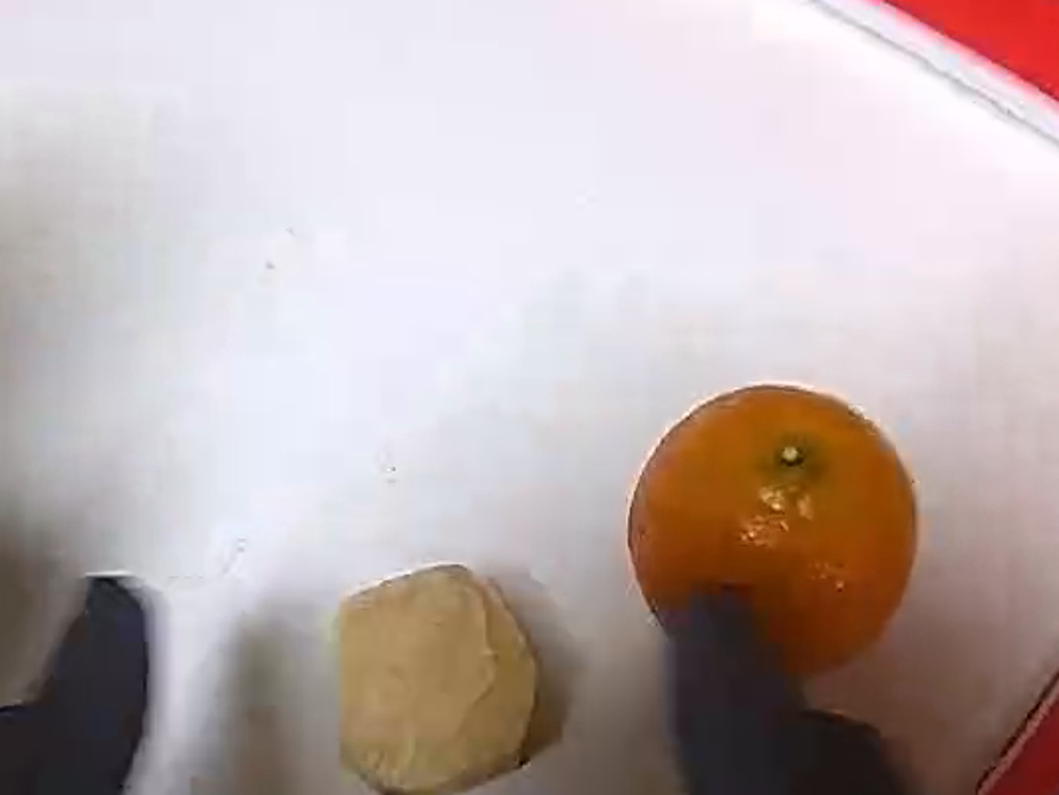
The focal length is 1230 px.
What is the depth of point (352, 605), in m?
0.137
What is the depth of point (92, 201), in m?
0.206
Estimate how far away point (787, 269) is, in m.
0.177
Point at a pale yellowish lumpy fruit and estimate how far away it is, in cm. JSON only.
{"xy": [438, 686], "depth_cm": 13.0}
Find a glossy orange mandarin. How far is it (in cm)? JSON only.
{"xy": [775, 527], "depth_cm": 12.5}
